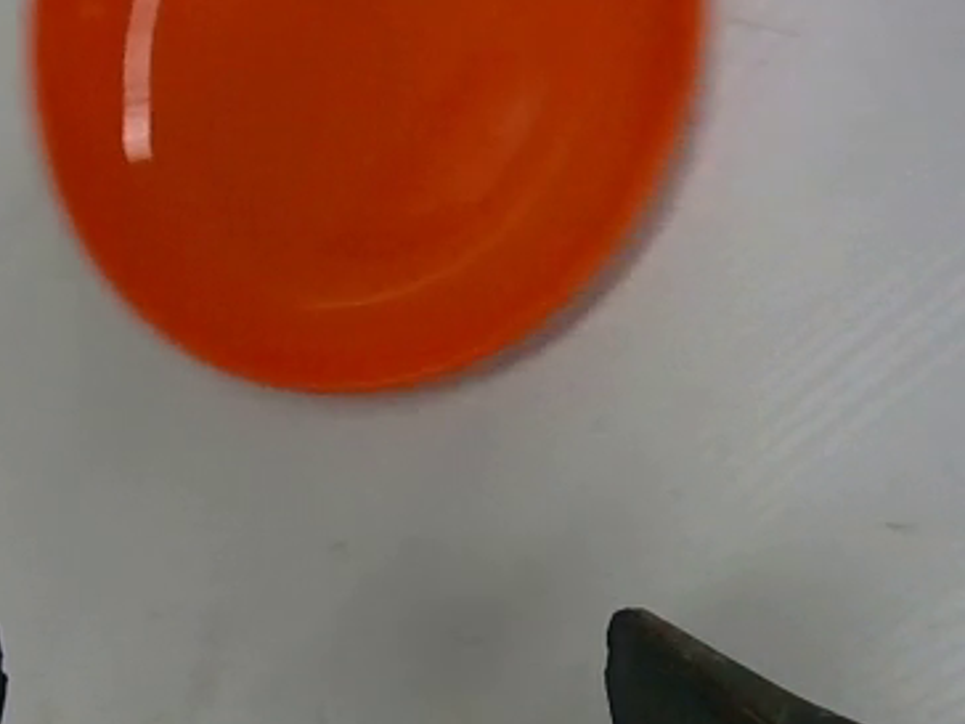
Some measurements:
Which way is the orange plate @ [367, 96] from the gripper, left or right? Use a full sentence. To grasp the orange plate @ [367, 96], the jaws have to slide right.
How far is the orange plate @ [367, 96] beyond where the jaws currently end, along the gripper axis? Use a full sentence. Only counting the approach direction, the orange plate @ [367, 96] is forward of the fingertip plane by 12.9 centimeters.
